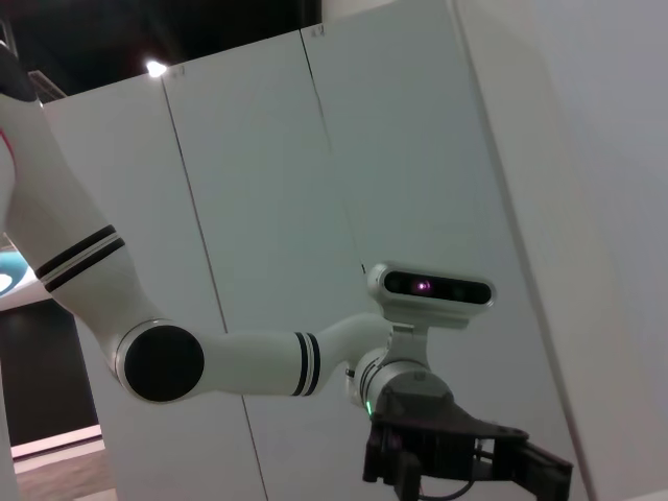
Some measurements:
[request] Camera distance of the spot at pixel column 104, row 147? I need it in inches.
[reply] roughly 64.6 in
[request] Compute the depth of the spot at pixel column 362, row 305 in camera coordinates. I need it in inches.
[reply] roughly 60.7 in
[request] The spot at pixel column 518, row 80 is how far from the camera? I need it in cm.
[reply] roughly 124.4 cm
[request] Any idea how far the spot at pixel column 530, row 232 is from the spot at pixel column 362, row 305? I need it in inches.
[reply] roughly 16.9 in
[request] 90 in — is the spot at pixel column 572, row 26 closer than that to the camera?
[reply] yes
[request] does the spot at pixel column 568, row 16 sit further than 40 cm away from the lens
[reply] yes
